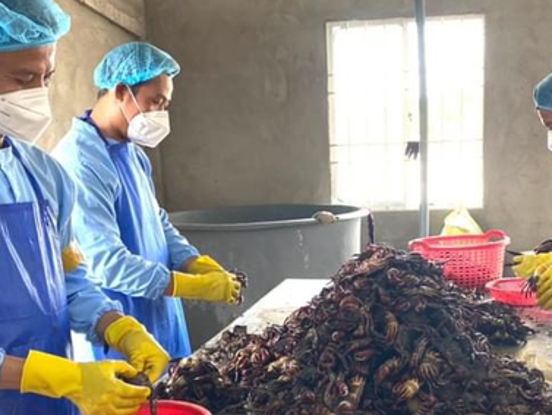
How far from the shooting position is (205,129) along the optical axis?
7913 mm

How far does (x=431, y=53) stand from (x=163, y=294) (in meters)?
5.64

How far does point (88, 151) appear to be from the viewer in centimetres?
308

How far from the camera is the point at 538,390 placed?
206 cm

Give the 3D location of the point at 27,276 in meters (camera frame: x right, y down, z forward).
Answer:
(-0.76, 0.21, 1.96)

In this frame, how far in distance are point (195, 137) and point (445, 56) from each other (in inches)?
125

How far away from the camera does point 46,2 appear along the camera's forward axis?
2.02 meters

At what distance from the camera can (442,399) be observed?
6.11ft

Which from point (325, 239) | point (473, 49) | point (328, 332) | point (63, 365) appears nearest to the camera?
point (63, 365)

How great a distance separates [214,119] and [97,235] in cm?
507

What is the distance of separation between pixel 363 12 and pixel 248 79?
1.58 meters

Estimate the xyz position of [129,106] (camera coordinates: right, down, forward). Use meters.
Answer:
(-0.73, -0.50, 3.22)

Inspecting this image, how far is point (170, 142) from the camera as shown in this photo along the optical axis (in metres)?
8.01

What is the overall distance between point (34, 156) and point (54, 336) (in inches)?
24.2

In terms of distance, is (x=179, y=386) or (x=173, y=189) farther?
(x=173, y=189)

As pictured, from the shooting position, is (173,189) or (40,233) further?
(173,189)

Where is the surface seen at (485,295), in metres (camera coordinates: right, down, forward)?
(1.12, 0.47, 3.37)

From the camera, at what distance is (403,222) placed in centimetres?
776

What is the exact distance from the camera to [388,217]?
7.78m

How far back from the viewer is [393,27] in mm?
7658

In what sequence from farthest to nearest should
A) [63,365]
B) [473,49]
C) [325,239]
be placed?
[473,49], [325,239], [63,365]

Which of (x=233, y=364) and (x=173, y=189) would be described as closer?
(x=233, y=364)

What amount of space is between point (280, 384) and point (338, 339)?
0.24 metres
